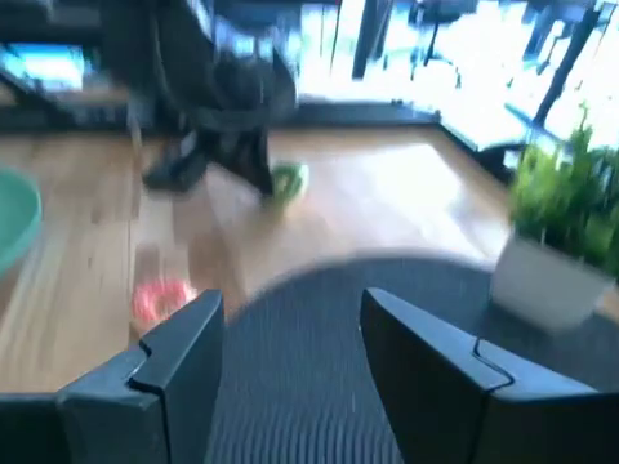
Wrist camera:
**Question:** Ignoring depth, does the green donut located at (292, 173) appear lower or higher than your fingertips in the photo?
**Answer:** higher

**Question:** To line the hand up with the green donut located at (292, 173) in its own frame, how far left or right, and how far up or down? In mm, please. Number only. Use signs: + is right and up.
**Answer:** (22, -38)

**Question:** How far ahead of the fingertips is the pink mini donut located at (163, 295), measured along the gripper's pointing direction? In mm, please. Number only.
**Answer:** 166

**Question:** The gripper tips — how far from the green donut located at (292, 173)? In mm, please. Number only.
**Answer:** 333

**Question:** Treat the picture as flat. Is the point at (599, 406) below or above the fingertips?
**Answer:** below

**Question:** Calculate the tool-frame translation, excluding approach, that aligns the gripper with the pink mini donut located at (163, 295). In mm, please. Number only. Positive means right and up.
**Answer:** (-79, -89)

